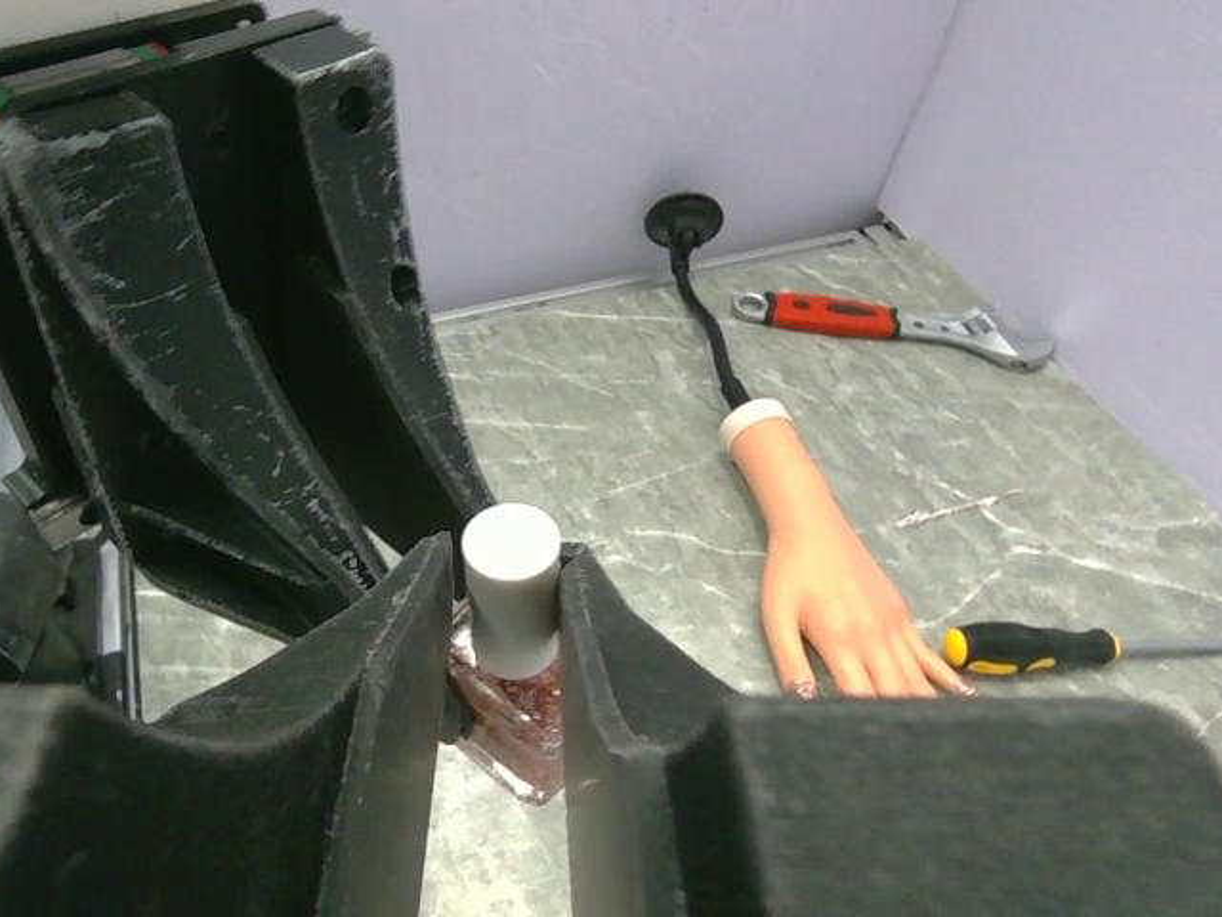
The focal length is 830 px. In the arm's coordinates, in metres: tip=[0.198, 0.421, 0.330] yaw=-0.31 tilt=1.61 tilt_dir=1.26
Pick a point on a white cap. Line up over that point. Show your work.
White cap: at (510, 535)
Where the gripper would land: (502, 558)
Error right in the picture ≈ 0.002 m
Error up in the picture ≈ -0.007 m, after correcting for the viewing angle (in raw pixels, the point is above the landing spot)
Picture right, in the arm's axes = (cos(yaw), sin(yaw)) = (cos(-0.31), sin(-0.31)) = (0.952, -0.305)
Picture up, in the arm's axes = (-sin(yaw), cos(yaw)) = (0.305, 0.952)
Move = error right * picture right + error up * picture up = 0.002 * (0.952, -0.305) + (-0.007) * (0.305, 0.952) = (0.000, -0.007) m
Target = tip + move = (0.198, 0.421) + (0.000, -0.007) = (0.198, 0.414) m
Distance to move = sqrt(0.000^2 + (-0.007)^2) = 0.007 m
Lined up to begin with (within 0.02 m)? 0.007 < 0.02, so yes
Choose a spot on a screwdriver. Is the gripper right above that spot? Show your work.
Screwdriver: at (993, 648)
Where the gripper would land: (502, 558)
Error right in the picture ≈ 0.271 m
Error up in the picture ≈ 0.150 m, after correcting for the viewing angle (in raw pixels, the point is below the landing spot)
Picture right, in the arm's axes = (cos(yaw), sin(yaw)) = (cos(-0.31), sin(-0.31)) = (0.952, -0.305)
Picture up, in the arm's axes = (-sin(yaw), cos(yaw)) = (0.305, 0.952)
Move = error right * picture right + error up * picture up = 0.271 * (0.952, -0.305) + 0.150 * (0.305, 0.952) = (0.304, 0.060) m
Target = tip + move = (0.198, 0.421) + (0.304, 0.060) = (0.502, 0.481) m
Distance to move = sqrt(0.304^2 + 0.060^2) = 0.310 m
Lined up (within 0.02 m)? 0.310 >= 0.02, so no
